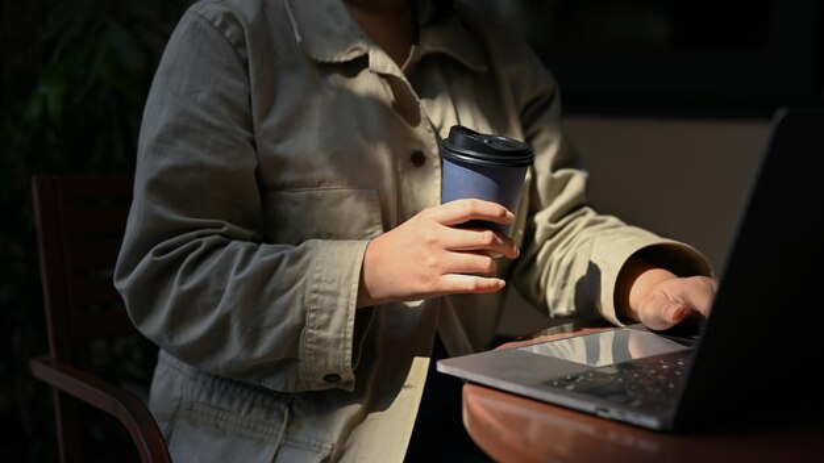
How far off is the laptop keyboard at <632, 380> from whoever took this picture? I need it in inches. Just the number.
60.6
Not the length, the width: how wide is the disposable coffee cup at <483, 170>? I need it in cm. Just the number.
9.3
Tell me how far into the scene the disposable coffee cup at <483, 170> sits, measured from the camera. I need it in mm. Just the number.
1646
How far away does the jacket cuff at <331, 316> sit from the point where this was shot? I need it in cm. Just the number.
176.8
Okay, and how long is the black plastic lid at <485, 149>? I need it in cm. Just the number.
8.9
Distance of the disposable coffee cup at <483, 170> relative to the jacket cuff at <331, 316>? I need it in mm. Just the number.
245
